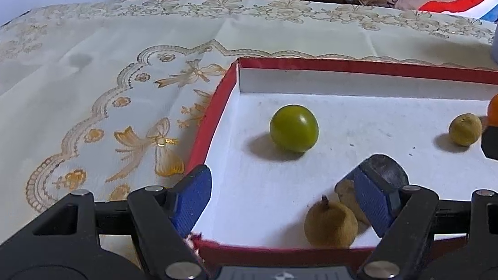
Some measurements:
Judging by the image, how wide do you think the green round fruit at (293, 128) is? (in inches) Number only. 1.4
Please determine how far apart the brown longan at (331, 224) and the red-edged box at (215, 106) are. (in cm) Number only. 12.4
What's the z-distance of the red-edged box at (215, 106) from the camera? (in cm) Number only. 24.4
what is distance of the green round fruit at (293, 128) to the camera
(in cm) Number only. 23.3
